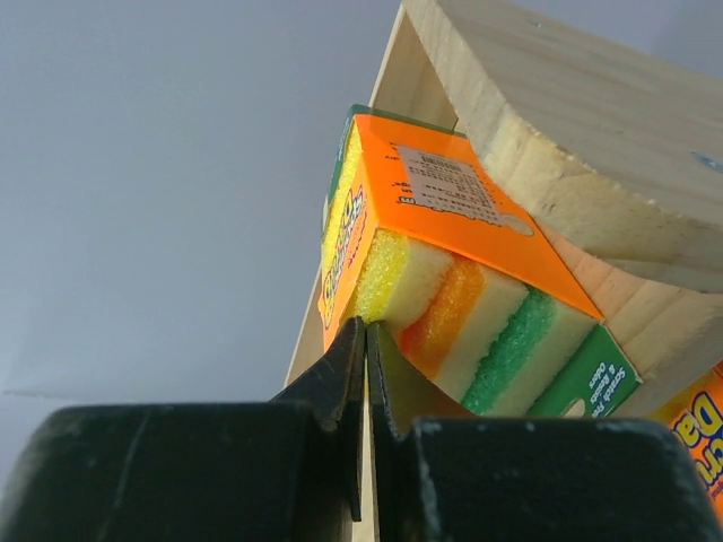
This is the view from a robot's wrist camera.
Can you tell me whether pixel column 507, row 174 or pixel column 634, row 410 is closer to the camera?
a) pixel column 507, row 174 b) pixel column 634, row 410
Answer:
a)
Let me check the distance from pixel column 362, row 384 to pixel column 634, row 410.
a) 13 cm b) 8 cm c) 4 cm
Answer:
b)
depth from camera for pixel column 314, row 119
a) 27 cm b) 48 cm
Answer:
b)
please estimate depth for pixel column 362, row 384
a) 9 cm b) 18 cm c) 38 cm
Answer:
a)
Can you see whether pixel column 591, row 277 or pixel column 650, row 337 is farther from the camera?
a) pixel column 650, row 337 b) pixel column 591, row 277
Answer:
b)
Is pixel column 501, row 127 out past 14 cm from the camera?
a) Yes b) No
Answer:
b)
